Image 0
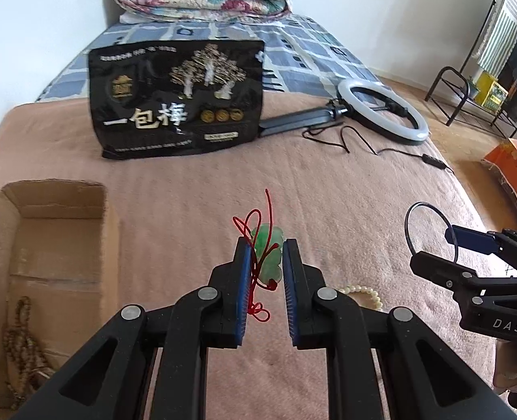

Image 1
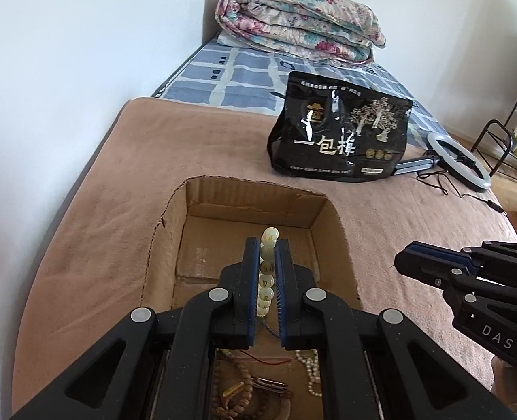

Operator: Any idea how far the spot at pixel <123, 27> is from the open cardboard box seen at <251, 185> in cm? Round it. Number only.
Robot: 36
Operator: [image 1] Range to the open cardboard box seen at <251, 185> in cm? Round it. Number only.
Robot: 26
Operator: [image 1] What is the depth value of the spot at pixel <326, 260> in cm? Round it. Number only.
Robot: 26
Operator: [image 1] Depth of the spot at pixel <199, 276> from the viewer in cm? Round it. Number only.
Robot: 24
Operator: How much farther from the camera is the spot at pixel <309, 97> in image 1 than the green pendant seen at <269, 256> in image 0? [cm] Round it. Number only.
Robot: 20
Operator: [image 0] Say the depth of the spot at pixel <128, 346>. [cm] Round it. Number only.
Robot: 6
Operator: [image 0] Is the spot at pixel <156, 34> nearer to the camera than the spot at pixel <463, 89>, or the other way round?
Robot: spot at pixel <156, 34>
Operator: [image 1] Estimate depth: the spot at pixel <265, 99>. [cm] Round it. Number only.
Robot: 56
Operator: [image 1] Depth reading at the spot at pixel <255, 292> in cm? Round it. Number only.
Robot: 9
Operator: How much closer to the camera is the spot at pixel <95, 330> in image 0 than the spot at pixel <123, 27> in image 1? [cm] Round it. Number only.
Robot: 11
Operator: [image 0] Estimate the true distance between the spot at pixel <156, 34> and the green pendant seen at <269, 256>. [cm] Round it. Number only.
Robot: 85
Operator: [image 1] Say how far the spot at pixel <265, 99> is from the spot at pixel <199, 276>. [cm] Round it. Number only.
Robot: 47
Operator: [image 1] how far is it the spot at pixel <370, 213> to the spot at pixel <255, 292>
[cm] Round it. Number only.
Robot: 32
